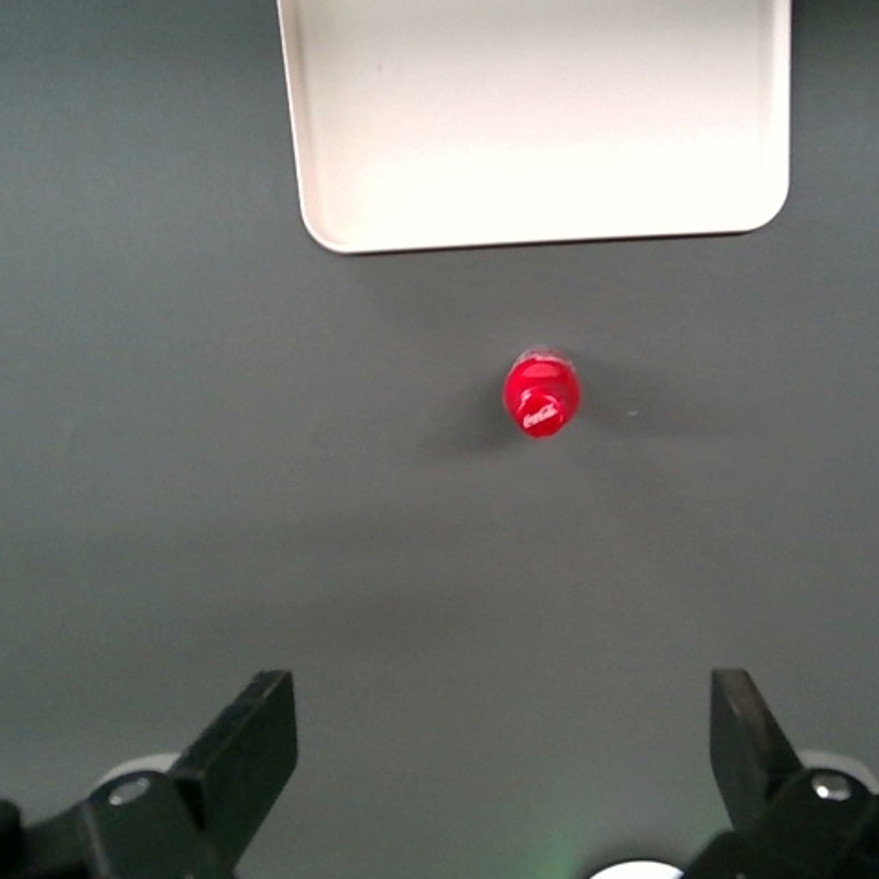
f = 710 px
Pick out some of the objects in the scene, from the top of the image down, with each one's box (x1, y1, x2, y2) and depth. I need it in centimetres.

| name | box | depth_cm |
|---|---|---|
| white plastic tray | [278, 0, 791, 253] | 54.3 |
| red Coca-Cola bottle | [504, 348, 581, 438] | 41.8 |

